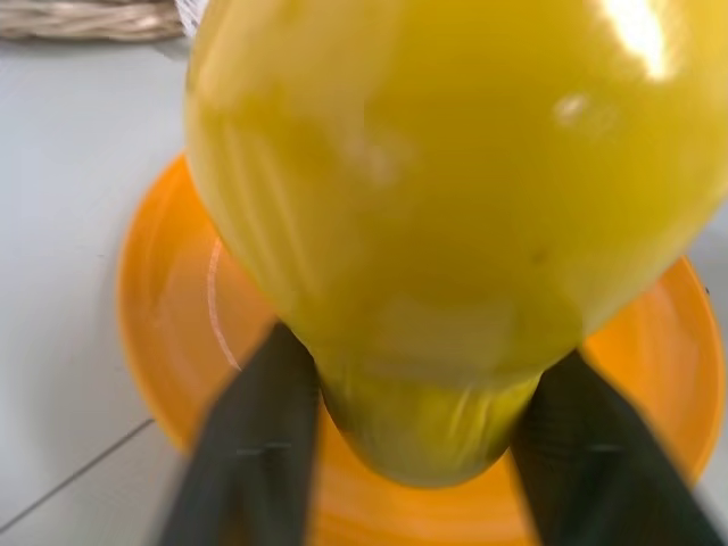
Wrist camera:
Question: The spot at (46, 373) closer than the spot at (390, 403)? Reply YES or NO.
Answer: NO

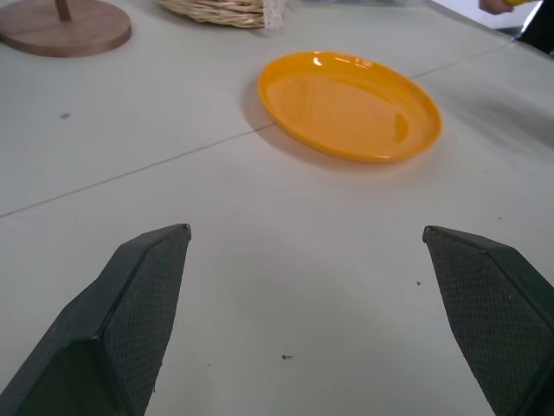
Question: The spot at (308, 62) closer than the spot at (519, 276)? Reply YES or NO.
Answer: NO

